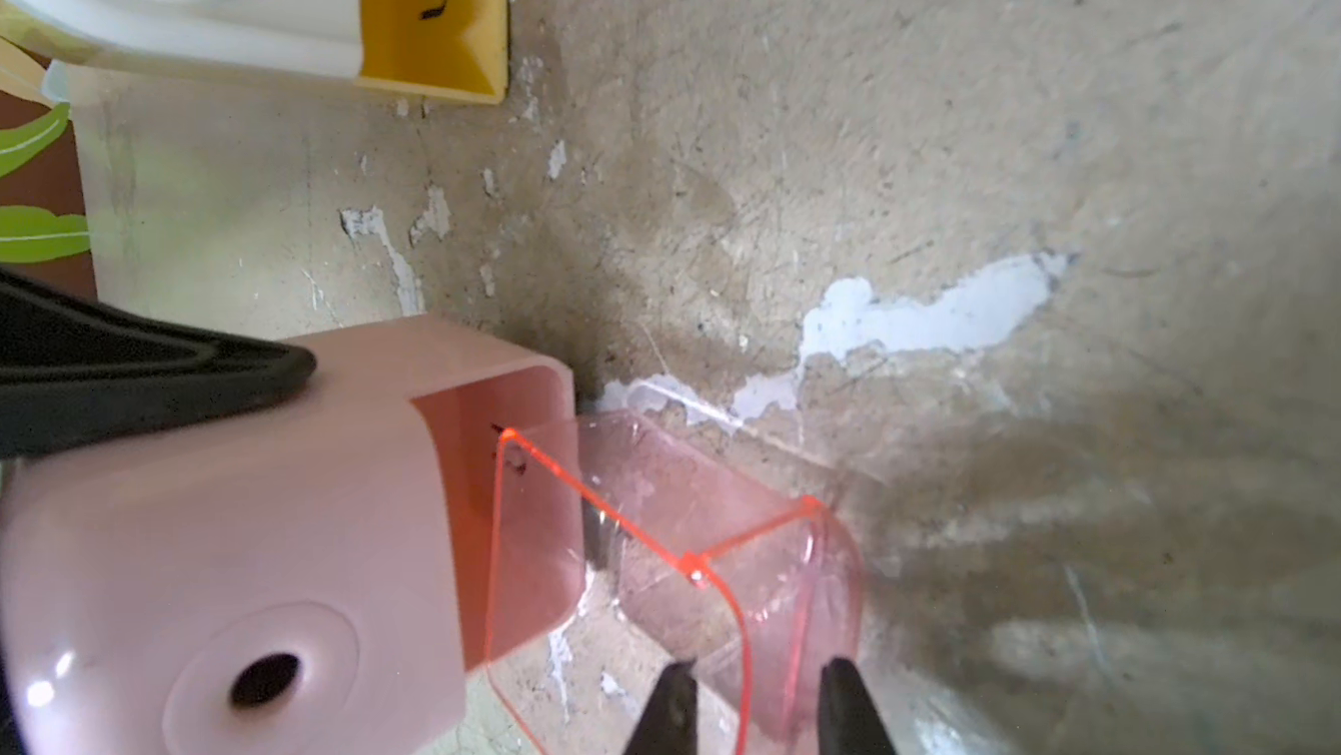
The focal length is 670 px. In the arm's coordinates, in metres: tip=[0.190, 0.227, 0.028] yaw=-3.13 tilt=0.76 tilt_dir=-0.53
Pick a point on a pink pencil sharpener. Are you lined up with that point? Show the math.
Pink pencil sharpener: at (229, 632)
Going straight down, the gripper lands at: (761, 692)
Error right in the picture ≈ -0.046 m
Error up in the picture ≈ 0.015 m
Picture right, in the arm's axes = (cos(yaw), sin(yaw)) = (cos(-3.13), sin(-3.13)) = (-1.000, -0.012)
Picture up, in the arm's axes = (-sin(yaw), cos(yaw)) = (0.012, -1.000)
Move = error right * picture right + error up * picture up = -0.046 * (-1.000, -0.012) + 0.015 * (0.012, -1.000) = (0.046, -0.014) m
Target = tip + move = (0.190, 0.227) + (0.046, -0.014) = (0.236, 0.213) m
Length of the move = sqrt(0.046^2 + (-0.014)^2) = 0.048 m
Lined up (within 0.02 m)? 0.048 >= 0.02, so no
